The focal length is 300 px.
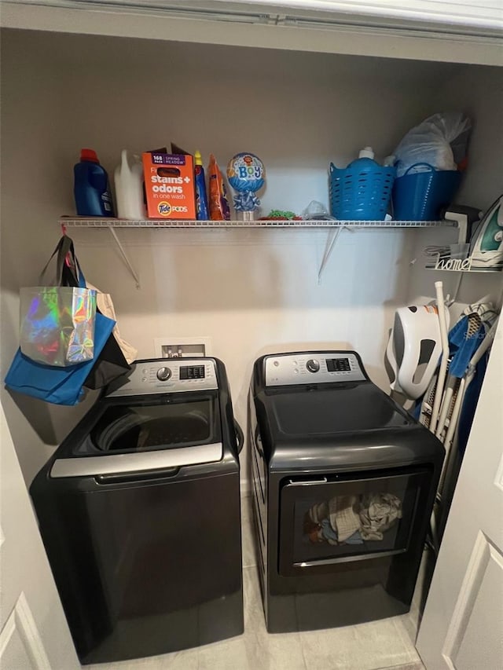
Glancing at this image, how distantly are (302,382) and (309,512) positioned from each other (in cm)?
55

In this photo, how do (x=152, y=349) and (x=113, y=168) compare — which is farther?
(x=152, y=349)

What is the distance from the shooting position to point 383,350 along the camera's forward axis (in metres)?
1.83

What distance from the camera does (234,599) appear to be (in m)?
1.17

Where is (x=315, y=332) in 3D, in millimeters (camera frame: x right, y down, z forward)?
(367, -14, 1737)

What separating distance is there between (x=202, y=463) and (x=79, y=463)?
1.24ft

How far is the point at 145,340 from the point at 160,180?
814 millimetres

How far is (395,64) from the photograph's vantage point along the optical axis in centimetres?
130

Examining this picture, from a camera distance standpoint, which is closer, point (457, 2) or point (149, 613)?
point (457, 2)

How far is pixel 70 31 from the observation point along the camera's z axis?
0.66 meters

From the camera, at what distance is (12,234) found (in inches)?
44.3

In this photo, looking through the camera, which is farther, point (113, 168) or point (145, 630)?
point (113, 168)

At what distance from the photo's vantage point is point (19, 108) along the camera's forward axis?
1130 millimetres

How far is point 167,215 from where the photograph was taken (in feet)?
3.84

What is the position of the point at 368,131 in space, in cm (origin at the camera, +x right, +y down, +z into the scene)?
(57, -99, 147)

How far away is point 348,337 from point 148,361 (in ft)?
3.65

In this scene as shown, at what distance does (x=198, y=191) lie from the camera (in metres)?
1.22

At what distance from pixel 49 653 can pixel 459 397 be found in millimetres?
1558

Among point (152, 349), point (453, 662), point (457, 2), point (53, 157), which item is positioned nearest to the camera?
point (457, 2)

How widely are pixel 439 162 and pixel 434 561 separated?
1854 mm

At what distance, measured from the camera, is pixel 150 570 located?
41.1 inches

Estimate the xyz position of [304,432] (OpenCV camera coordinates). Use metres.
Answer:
(0.19, 0.34, 1.06)

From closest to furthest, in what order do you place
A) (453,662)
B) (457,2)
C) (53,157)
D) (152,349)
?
(457,2)
(453,662)
(53,157)
(152,349)
